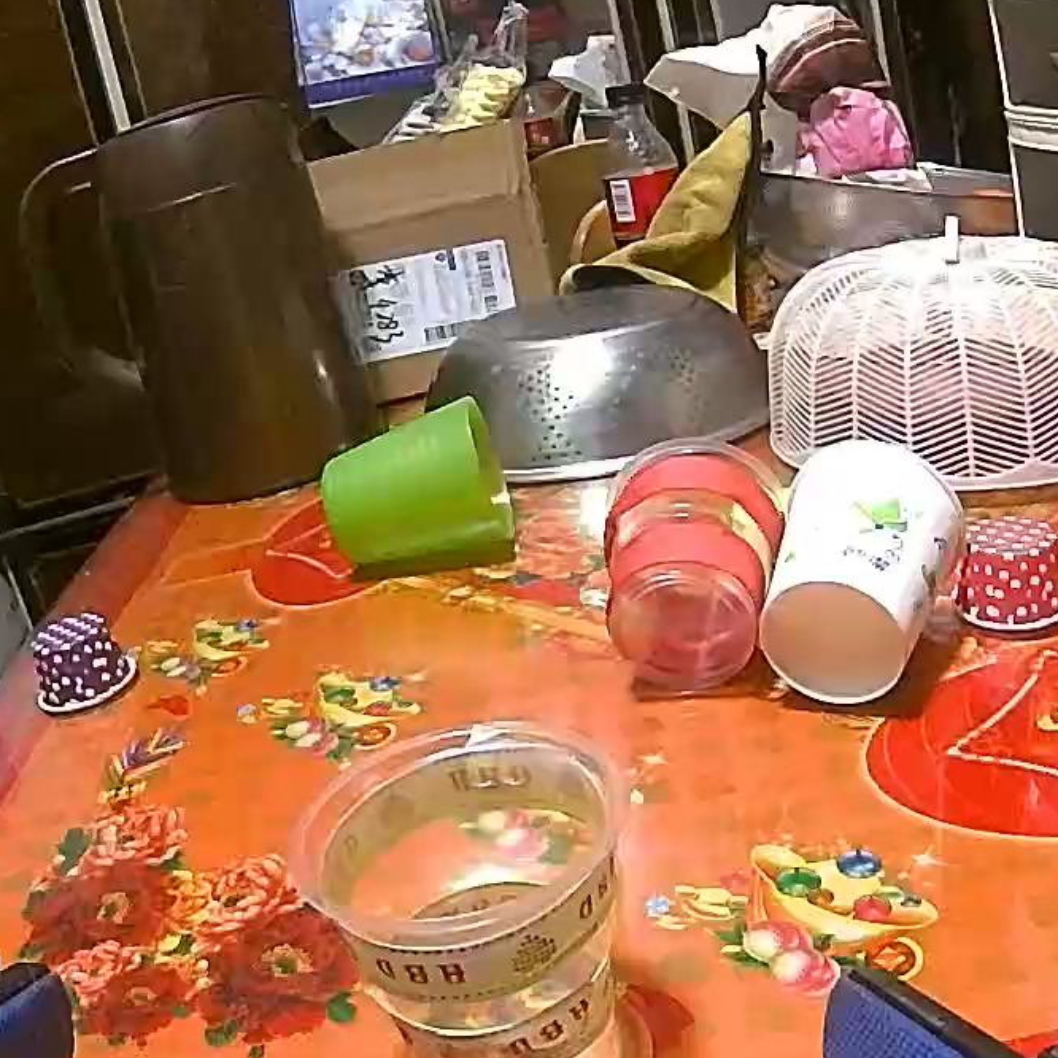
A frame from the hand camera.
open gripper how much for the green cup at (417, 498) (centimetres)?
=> 8.9 cm
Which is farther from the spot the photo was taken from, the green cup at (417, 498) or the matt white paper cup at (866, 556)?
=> the green cup
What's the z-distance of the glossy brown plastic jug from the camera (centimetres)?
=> 67.8 cm
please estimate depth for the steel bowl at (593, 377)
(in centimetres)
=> 64.9 cm
